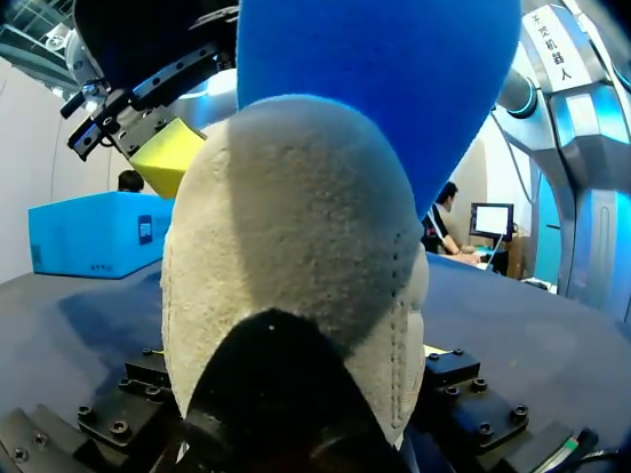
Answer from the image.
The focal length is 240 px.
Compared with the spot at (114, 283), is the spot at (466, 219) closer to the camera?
no
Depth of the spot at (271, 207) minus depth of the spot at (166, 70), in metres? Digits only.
-0.029
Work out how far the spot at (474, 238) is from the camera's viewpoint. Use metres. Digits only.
2.349
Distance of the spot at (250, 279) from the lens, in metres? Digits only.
0.055
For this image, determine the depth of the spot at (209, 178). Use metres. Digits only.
0.058
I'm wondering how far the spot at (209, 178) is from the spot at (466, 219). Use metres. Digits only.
2.842
